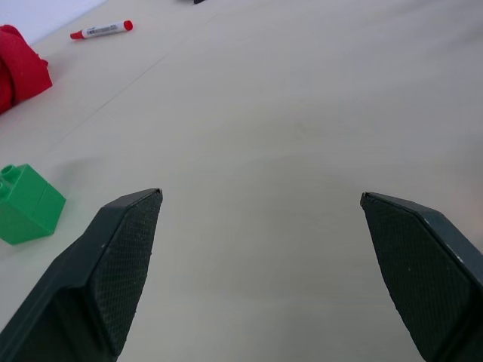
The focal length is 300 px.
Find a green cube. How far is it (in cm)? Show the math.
Position in the image: (31, 204)
Edges: (32, 168), (32, 238)
Apparent size = 238 - 168 = 70 px
True size ~ 5.0 cm
Depth = focal length * true size / apparent size = 300 * 5.0 / 70 = 21.4 cm
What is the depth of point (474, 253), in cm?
6.2
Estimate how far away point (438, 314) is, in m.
0.064
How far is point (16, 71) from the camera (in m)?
0.357
